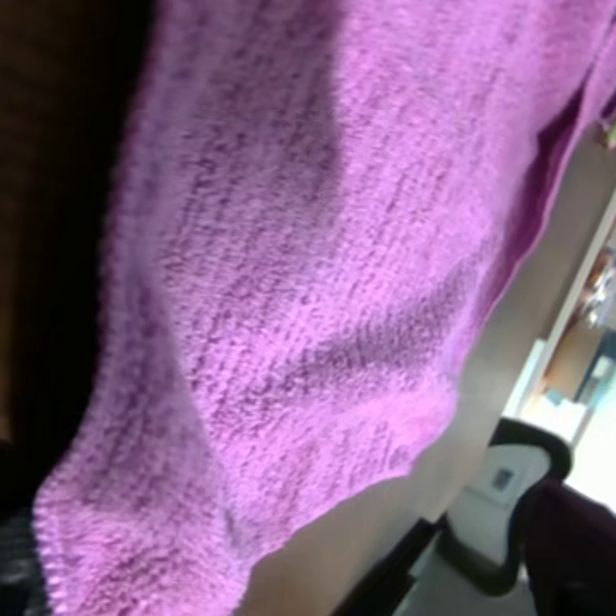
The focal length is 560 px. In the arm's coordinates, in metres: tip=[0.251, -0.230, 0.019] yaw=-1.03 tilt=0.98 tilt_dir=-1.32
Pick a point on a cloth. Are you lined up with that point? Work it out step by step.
Cloth: pixel (356, 127)
Where the gripper would land if lowered vertically: (180, 440)
Gap right in the image ≈ 0.069 m
Gap up in the image ≈ 0.038 m
Image right, in the arm's axes = (cos(yaw), sin(yaw)) = (cos(-1.03), sin(-1.03)) = (0.515, -0.857)
Image up, in the arm's axes = (-sin(yaw), cos(yaw)) = (0.857, 0.515)
Move = gap right × image right + gap up × image up = 0.069 × (0.515, -0.857) + 0.038 × (0.857, 0.515) = (0.068, -0.040) m
Goal = tip + move = (0.251, -0.230) + (0.068, -0.040) = (0.319, -0.270) m
Length of the move = √(0.068² + (-0.040)²) = 0.079 m
Lined up (within 0.02 m)? 0.079 ≥ 0.02, so no
